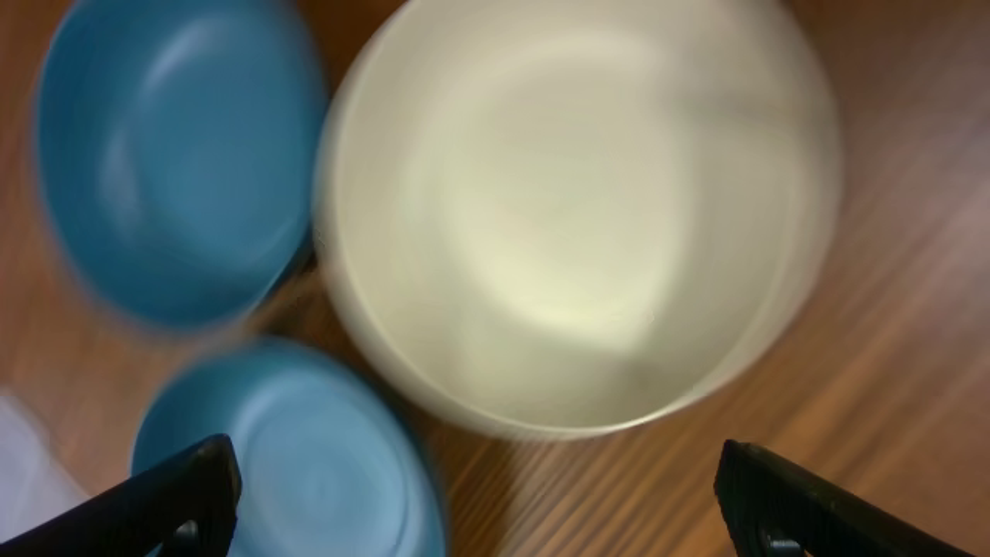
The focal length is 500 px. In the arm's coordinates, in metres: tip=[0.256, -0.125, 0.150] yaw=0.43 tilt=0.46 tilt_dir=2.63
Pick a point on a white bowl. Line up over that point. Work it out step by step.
White bowl: pixel (579, 184)
Where the gripper would land: (583, 328)
Offset right in the picture ≈ -0.003 m
Offset up in the picture ≈ 0.072 m
Picture right, in the arm's axes = (cos(yaw), sin(yaw)) = (cos(0.43), sin(0.43)) = (0.909, 0.417)
Picture up, in the arm's axes = (-sin(yaw), cos(yaw)) = (-0.417, 0.909)
Move = offset right × picture right + offset up × picture up = -0.003 × (0.909, 0.417) + 0.072 × (-0.417, 0.909) = (-0.033, 0.064) m
Target = tip + move = (0.256, -0.125) + (-0.033, 0.064) = (0.223, -0.061) m
Length of the move = √((-0.033)² + 0.064²) = 0.072 m
Lined up already (within 0.02 m)? 0.072 ≥ 0.02, so no
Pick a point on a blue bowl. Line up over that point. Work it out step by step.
Blue bowl: pixel (180, 115)
Where the gripper would land: (583, 328)
Offset right in the picture ≈ -0.260 m
Offset up in the picture ≈ 0.124 m
Picture right, in the arm's axes = (cos(yaw), sin(yaw)) = (cos(0.43), sin(0.43)) = (0.909, 0.417)
Picture up, in the arm's axes = (-sin(yaw), cos(yaw)) = (-0.417, 0.909)
Move = offset right × picture right + offset up × picture up = -0.260 × (0.909, 0.417) + 0.124 × (-0.417, 0.909) = (-0.288, 0.004) m
Target = tip + move = (0.256, -0.125) + (-0.288, 0.004) = (-0.032, -0.121) m
Length of the move = √((-0.288)² + 0.004²) = 0.288 m
Lined up already (within 0.02 m)? 0.288 ≥ 0.02, so no
